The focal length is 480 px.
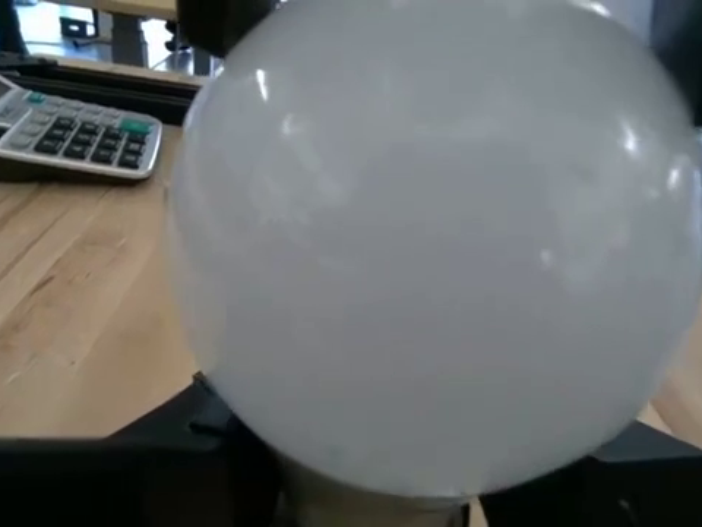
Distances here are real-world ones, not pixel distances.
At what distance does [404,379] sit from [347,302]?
0.43 inches

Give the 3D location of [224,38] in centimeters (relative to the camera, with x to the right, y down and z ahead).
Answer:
(-1.6, -2.8, 5.8)

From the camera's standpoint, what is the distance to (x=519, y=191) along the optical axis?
0.162ft

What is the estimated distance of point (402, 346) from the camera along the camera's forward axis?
53 millimetres

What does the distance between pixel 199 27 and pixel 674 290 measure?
0.064 meters

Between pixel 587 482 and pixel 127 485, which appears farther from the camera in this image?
pixel 587 482

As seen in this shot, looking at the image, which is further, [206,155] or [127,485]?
[206,155]

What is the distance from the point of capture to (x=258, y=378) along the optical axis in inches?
2.28

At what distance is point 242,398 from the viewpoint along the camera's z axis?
0.198 feet

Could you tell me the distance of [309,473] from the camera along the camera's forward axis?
0.068 meters

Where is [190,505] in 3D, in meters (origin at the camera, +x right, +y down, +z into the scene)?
(-0.016, 0.024, 0.046)

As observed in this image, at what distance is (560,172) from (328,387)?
0.113ft

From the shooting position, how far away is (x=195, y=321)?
0.062 meters

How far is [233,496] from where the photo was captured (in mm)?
60

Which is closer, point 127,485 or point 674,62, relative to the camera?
point 127,485

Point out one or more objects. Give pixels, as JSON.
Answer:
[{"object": "calculator", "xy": [37, 125]}]

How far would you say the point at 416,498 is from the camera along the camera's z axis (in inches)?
2.50
